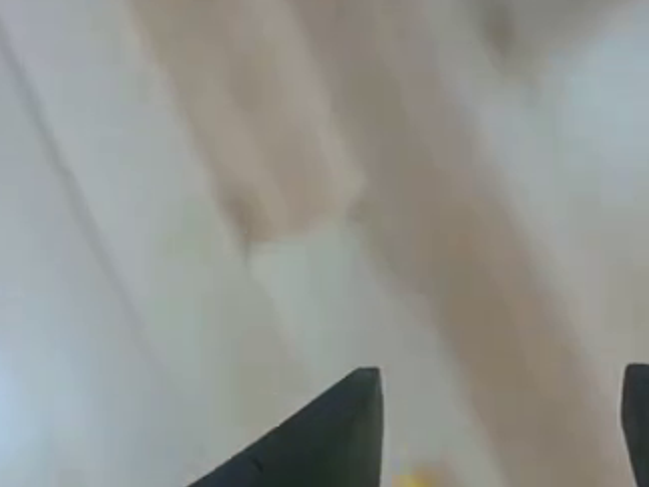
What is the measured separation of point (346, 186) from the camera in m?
0.209

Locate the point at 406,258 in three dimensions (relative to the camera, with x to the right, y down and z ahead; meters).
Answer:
(0.026, 0.005, 0.204)

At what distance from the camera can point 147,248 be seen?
0.229m

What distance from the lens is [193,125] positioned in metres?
0.224

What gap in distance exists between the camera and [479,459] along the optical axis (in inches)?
7.77

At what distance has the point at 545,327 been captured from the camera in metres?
0.191

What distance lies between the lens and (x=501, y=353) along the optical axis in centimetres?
19.5

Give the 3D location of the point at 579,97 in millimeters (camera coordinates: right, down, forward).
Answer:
(76, -44, 188)

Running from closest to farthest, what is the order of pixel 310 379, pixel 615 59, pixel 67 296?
1. pixel 615 59
2. pixel 310 379
3. pixel 67 296

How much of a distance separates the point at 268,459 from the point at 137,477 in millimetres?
177

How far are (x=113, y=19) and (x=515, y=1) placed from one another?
0.426 ft

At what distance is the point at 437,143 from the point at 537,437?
0.315ft

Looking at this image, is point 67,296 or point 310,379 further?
point 67,296

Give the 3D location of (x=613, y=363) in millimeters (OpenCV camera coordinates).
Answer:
(88, 36, 185)

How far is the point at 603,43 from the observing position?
0.186m

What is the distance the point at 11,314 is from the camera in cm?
24.4

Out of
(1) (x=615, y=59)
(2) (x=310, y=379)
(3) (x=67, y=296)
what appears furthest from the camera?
(3) (x=67, y=296)

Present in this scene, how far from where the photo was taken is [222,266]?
22.2 centimetres

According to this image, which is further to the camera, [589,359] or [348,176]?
[348,176]

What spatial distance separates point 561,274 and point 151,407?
142 millimetres

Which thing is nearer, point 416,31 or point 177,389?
point 416,31

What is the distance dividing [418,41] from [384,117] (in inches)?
1.00

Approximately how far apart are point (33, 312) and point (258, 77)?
11.1 cm
